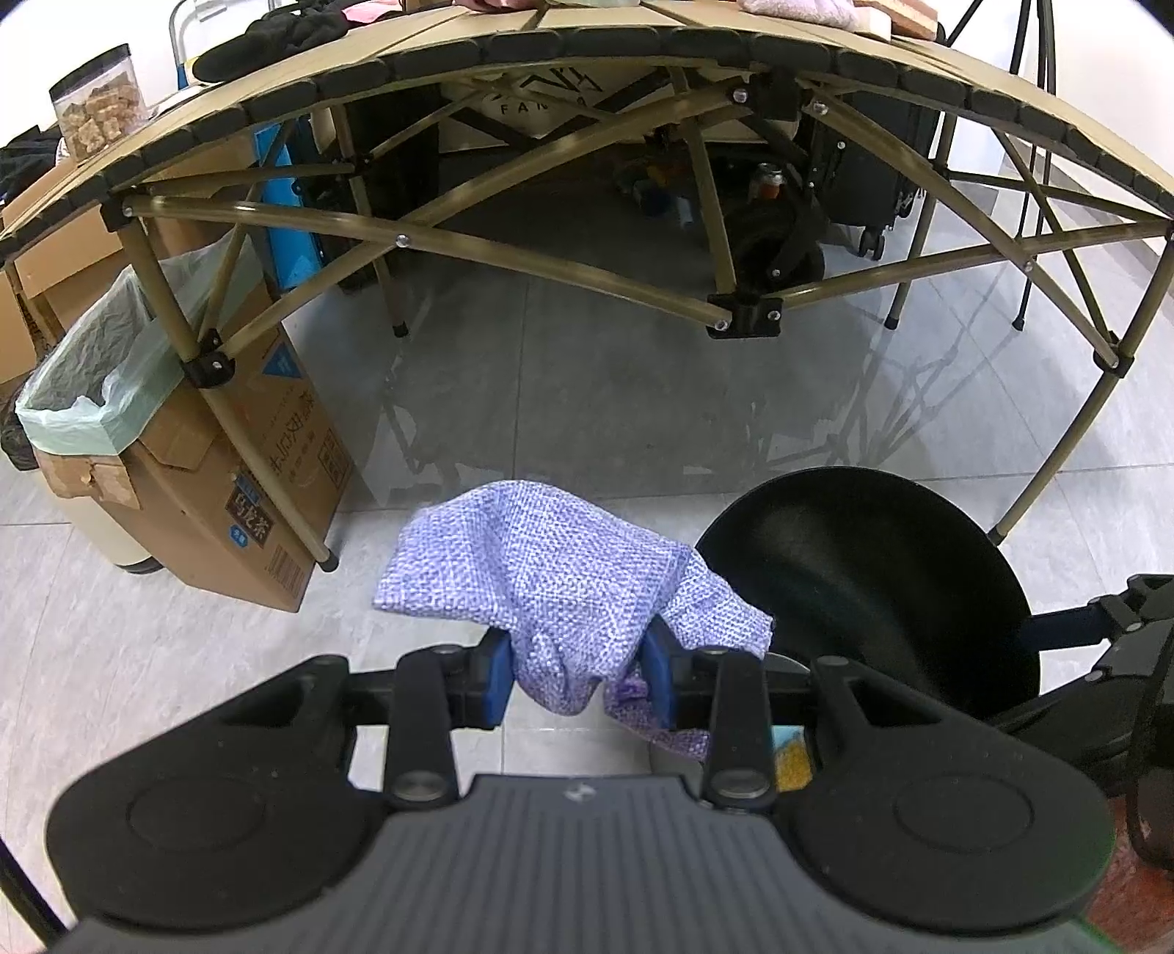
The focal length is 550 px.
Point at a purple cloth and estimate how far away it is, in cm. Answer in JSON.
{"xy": [523, 558], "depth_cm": 13.8}
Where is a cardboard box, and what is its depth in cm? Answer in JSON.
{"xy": [181, 492], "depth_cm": 37.4}
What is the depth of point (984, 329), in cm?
82.2
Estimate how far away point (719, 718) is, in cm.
7.6
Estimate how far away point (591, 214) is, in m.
1.062
